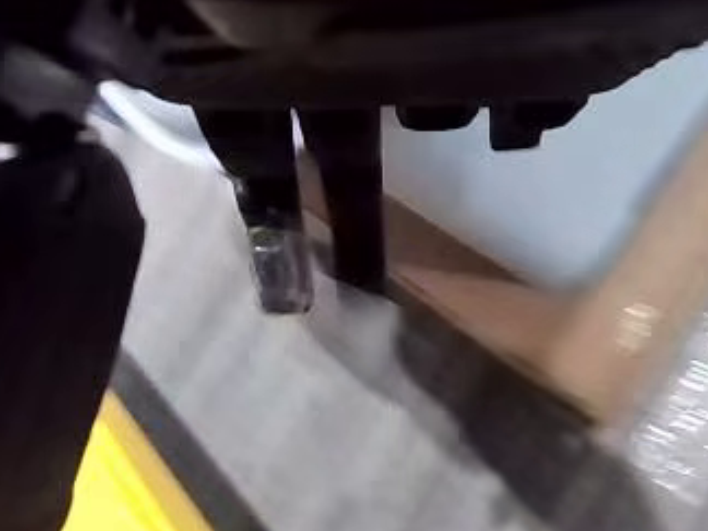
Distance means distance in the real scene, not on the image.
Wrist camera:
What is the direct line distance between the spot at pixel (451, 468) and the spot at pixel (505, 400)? About 8.5 cm
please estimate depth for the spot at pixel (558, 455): About 61.2 cm
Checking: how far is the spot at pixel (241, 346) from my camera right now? About 84.3 cm
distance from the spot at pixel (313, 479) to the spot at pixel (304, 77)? About 71.1 cm
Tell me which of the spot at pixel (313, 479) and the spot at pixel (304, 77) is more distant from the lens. The spot at pixel (313, 479)
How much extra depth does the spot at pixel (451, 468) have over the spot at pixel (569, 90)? About 58.5 cm
